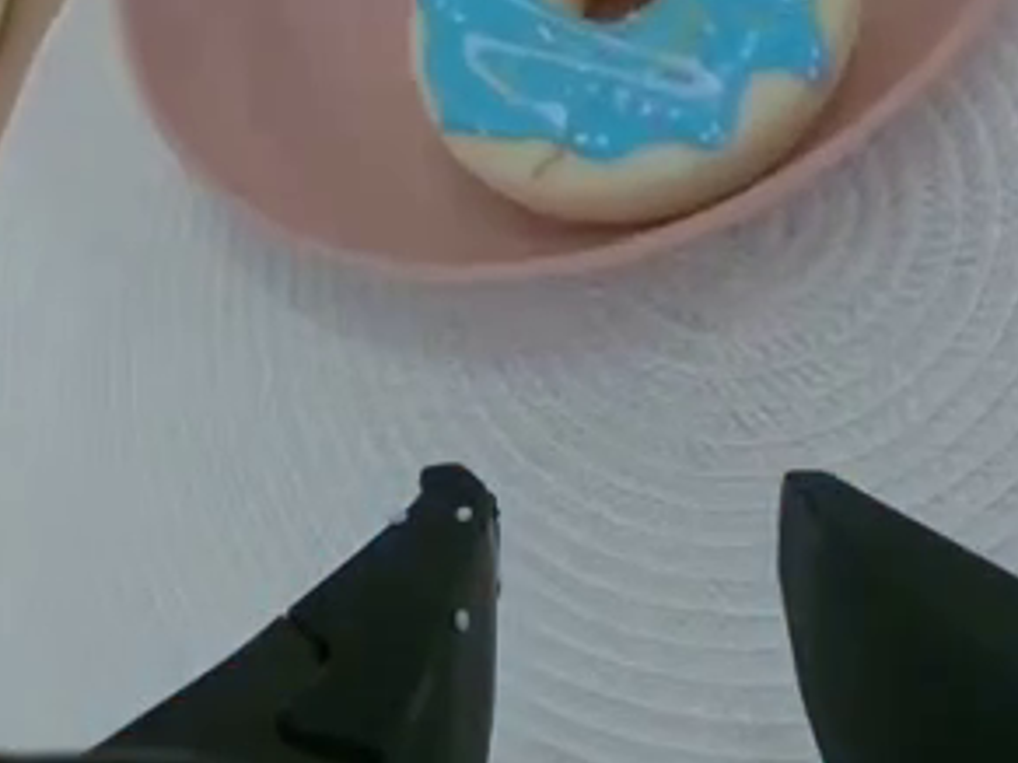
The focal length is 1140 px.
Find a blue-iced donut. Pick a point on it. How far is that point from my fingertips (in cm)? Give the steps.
Where the fingertips would meet: pixel (641, 514), depth ≈ 10.9 cm
Blue-iced donut: pixel (610, 120), depth ≈ 18.6 cm
Ahead = object depth - fingertip depth = 18.6 - 10.9 = 7.7 cm
Right of the fingertips ≈ 0.3 cm
Down from the fingertips ≈ -5.1 cm
Total distance = √(ahead² + right² + down²) = √(7.7² + 0.3² + (-5.1)²) = 9.2 cm
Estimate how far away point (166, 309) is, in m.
0.246
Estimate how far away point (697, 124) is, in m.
0.182
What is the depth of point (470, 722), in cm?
8.7
